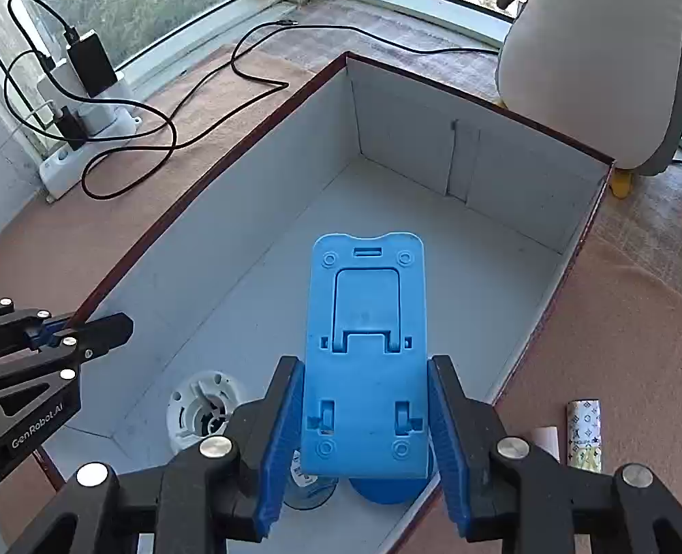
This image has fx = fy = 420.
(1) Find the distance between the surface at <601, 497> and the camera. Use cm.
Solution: ~6.3 centimetres
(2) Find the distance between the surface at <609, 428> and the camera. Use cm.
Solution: ~21.6 centimetres
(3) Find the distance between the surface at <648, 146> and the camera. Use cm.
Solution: ~25.8 centimetres
